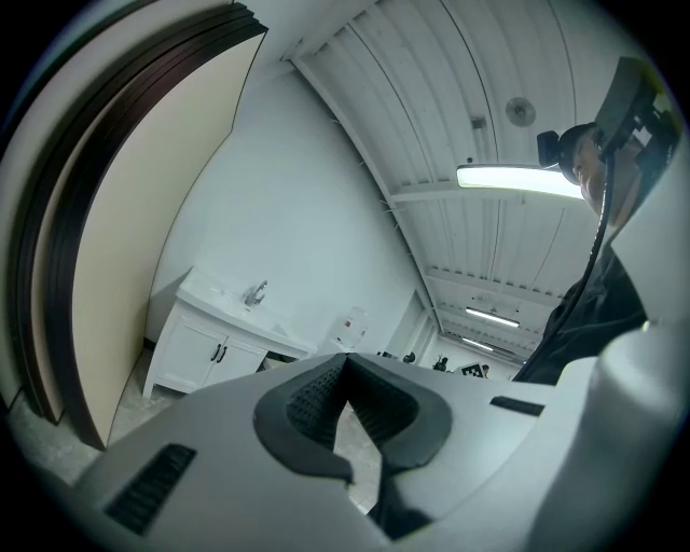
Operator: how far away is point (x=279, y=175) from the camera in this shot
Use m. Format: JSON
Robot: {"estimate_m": 1.26}
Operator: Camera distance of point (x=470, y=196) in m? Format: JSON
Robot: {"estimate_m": 1.35}
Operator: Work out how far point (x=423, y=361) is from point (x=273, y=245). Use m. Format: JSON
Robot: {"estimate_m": 5.53}
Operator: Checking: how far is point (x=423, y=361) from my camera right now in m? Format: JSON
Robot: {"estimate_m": 4.70}
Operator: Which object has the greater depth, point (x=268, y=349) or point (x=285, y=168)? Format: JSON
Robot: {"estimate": "point (x=285, y=168)"}
